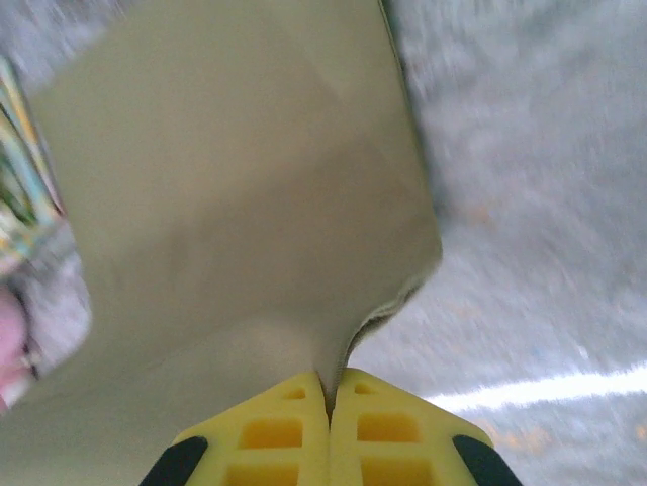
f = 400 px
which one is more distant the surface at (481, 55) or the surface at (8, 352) surface at (8, 352)
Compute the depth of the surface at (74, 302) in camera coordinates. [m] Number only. 0.456
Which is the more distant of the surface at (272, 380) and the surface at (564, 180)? surface at (272, 380)
